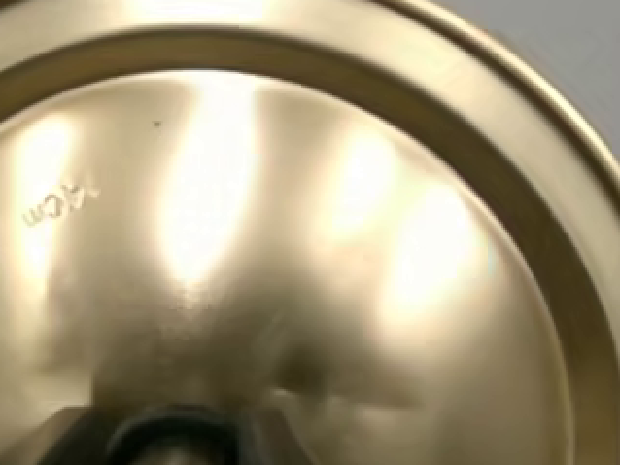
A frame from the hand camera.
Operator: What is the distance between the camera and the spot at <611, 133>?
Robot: 44.6 centimeters
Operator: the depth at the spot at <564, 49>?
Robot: 41.9 centimeters
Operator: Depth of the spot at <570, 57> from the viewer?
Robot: 42.0 centimeters
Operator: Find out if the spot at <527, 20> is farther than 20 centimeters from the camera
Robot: yep
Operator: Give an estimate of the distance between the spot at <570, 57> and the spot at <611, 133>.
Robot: 5.6 centimeters
